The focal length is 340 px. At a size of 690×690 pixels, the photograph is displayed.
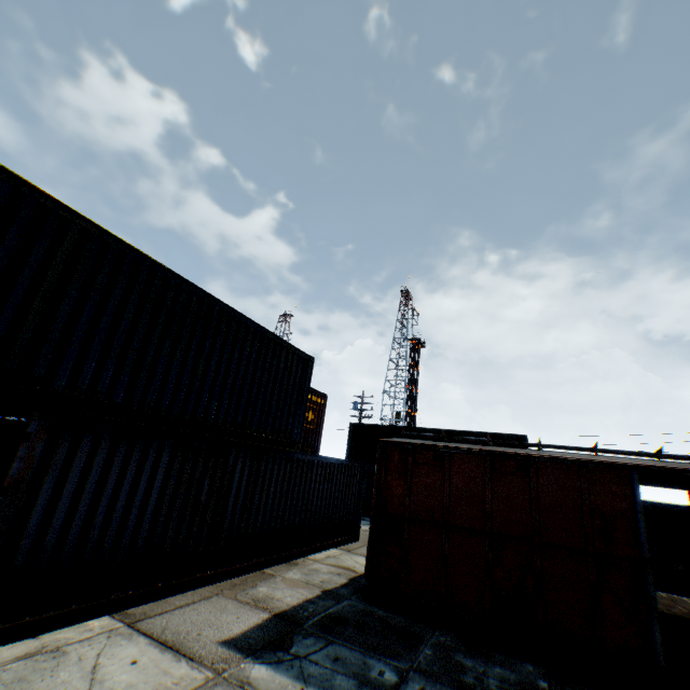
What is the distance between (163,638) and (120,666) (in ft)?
2.72

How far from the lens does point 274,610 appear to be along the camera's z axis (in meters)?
6.62

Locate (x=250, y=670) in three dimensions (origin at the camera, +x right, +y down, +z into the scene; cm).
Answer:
(-129, 444, 471)

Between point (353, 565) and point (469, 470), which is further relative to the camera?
point (353, 565)

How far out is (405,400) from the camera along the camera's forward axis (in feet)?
190

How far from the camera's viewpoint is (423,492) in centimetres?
794

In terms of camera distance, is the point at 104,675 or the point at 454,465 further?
the point at 454,465

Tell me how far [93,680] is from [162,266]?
6143 millimetres

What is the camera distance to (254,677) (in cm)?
457

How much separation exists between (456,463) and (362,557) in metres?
5.97

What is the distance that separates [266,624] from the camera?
6.04 meters

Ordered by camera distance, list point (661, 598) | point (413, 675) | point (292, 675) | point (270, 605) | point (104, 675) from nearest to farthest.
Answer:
point (104, 675), point (292, 675), point (413, 675), point (270, 605), point (661, 598)

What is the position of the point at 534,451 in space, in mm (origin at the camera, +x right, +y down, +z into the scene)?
(4355, 2444, 7941)

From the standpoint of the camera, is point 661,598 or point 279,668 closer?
point 279,668

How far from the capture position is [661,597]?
378 inches

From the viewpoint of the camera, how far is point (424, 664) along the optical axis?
214 inches

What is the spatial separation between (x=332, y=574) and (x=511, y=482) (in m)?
5.46

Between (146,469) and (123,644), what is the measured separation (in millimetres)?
2493

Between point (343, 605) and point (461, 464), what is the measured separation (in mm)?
3928

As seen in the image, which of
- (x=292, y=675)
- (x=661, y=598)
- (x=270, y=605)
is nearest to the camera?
(x=292, y=675)

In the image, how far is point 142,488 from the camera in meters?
6.29

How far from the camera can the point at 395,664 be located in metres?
5.33

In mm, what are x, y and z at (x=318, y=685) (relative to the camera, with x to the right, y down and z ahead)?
(-351, 4525, 4590)
